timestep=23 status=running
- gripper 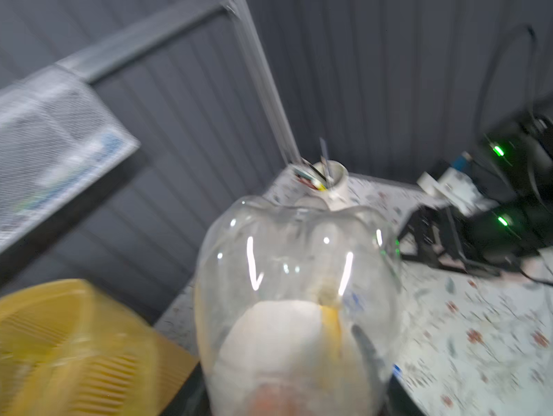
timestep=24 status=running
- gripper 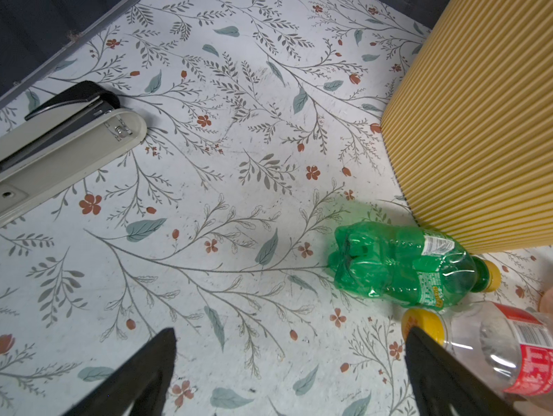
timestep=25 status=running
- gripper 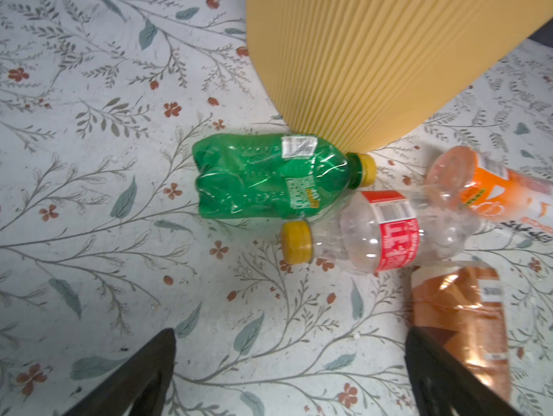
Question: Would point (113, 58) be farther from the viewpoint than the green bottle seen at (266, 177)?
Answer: yes

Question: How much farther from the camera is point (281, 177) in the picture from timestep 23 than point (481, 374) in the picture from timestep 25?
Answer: 0.637m

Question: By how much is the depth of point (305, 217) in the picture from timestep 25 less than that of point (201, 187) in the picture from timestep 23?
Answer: 0.427m

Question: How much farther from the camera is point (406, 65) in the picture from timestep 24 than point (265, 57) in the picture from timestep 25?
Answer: 0.106m

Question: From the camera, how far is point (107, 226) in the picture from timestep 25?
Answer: 0.190m

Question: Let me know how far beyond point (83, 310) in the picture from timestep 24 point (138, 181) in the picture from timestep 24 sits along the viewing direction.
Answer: 0.039m

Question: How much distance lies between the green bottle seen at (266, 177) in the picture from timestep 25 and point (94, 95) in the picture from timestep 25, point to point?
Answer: 0.180m

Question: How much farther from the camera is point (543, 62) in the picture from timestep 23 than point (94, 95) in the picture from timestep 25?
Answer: 0.090m

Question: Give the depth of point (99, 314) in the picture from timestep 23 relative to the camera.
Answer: 0.252m

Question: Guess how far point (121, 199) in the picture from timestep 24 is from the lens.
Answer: 0.220m

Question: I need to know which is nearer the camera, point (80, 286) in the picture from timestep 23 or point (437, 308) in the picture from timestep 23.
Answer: point (80, 286) in the picture from timestep 23

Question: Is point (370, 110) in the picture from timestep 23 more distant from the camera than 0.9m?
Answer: no

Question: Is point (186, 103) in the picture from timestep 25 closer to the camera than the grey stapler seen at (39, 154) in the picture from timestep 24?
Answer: no

